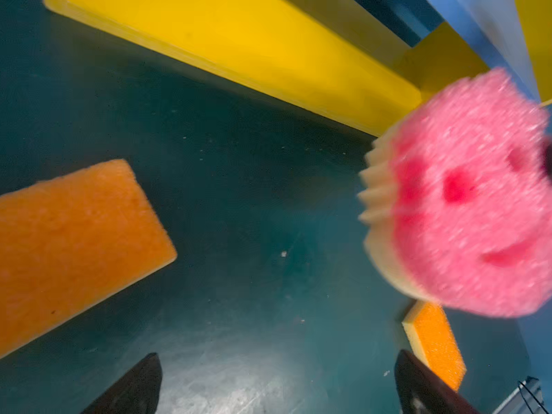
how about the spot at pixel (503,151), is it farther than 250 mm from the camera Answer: no
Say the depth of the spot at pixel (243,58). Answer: 230 mm
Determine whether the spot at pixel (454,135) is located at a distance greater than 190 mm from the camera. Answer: no
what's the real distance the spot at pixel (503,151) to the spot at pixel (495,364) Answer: 526 mm
